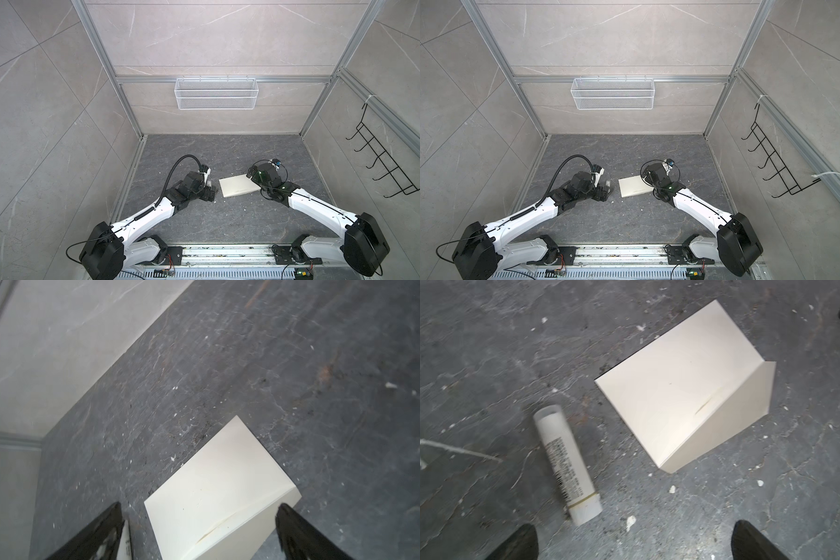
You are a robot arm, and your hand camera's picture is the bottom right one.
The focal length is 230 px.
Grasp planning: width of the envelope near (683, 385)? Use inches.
~5.7in
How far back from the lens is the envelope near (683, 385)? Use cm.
~27.4cm
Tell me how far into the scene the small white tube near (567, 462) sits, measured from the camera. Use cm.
~18.9cm
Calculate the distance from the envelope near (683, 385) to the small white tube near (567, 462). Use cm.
~15.9cm
